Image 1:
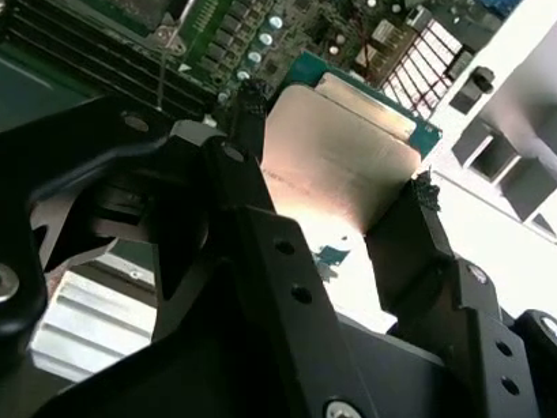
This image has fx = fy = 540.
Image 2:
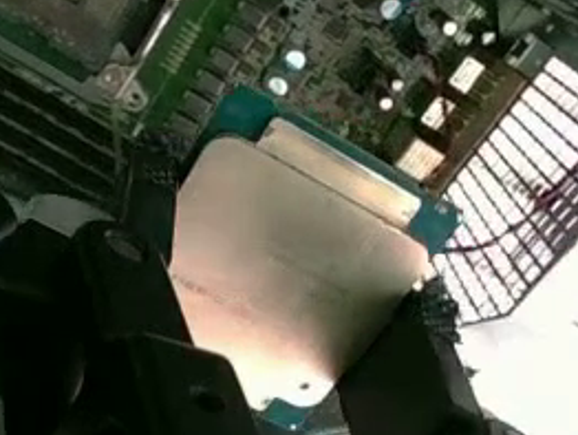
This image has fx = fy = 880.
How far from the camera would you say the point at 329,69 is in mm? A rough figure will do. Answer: 363 millimetres
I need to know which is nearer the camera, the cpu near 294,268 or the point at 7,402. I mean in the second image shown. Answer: the point at 7,402
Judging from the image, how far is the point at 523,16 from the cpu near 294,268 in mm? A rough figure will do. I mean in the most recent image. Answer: 239 millimetres
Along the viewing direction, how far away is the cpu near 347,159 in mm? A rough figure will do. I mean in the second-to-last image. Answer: 146 millimetres
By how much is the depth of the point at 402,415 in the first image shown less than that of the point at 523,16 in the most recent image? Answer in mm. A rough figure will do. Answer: 279 millimetres
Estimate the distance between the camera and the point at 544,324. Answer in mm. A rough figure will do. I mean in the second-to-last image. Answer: 109 millimetres
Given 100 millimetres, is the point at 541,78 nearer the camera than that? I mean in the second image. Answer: no
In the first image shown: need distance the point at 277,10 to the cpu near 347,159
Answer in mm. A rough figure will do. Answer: 222 millimetres
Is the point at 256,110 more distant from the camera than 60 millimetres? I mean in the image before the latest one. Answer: yes
